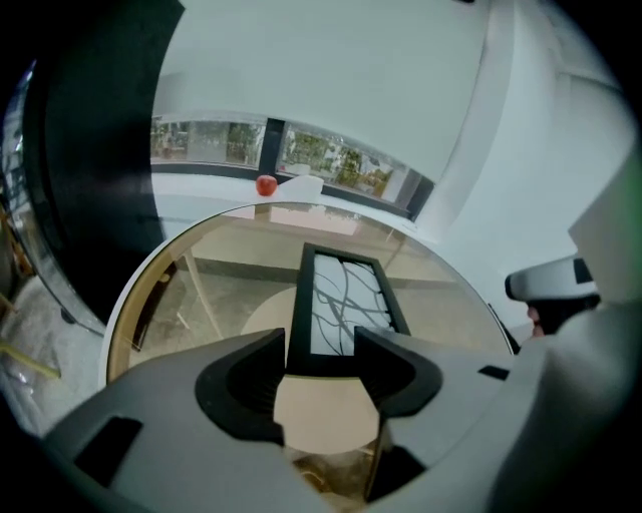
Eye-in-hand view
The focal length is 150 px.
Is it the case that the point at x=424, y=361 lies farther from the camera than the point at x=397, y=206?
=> no
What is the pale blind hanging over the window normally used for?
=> It is used to block or soften light coming through the window and to give privacy.
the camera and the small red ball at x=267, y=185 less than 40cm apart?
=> no
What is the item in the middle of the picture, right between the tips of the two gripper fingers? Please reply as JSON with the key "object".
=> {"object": "black rectangular frame around a white panel with dark branching lines"}
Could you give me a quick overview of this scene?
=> A gripper reaches over a round, see-through table with a black-framed item lying on it. Behind the table, a pale blind is pulled most of the way down a window, with greenery visible outside below it. A red, apple-like object sits near the window, and the walls on the right are white.
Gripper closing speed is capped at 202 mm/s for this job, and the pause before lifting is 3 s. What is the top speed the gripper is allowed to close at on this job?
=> The gripper may close at up to 202 mm/s.
